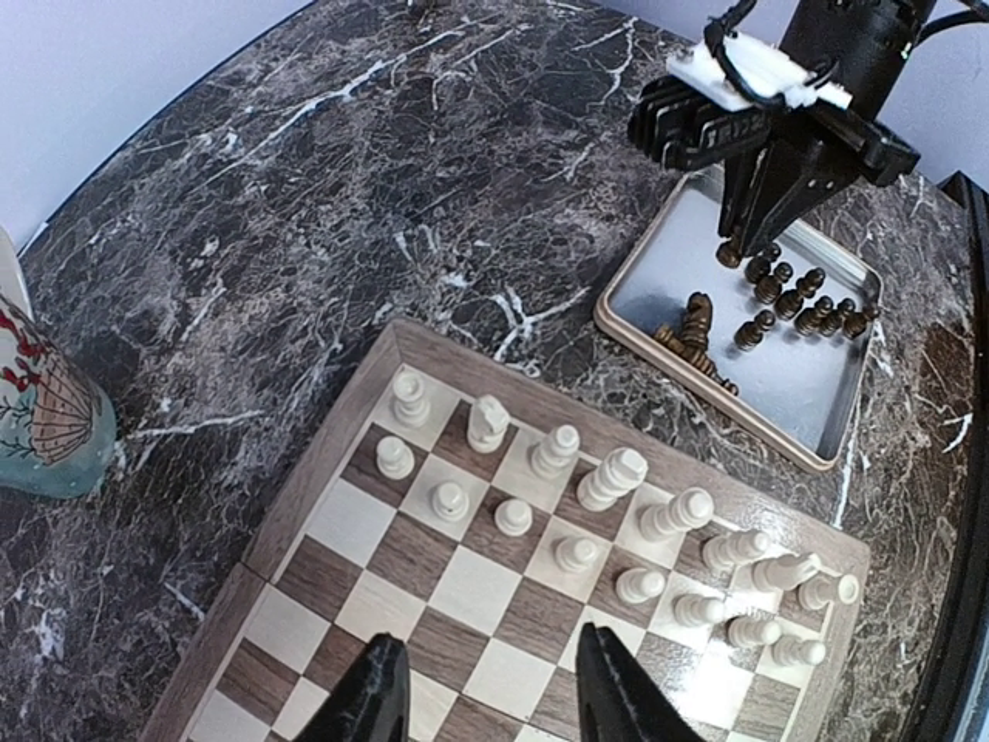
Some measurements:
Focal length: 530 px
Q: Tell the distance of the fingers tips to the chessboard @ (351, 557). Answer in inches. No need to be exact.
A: 5 inches
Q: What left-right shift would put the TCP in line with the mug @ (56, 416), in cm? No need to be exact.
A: left 21 centimeters
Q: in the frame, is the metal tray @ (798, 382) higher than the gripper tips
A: yes
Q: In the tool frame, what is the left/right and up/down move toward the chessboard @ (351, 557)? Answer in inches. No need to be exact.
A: left 2 inches, down 3 inches
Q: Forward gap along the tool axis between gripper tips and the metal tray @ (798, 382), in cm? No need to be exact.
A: 20 centimeters
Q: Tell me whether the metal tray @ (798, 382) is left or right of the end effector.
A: right
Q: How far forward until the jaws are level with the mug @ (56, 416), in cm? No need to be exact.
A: 11 centimeters
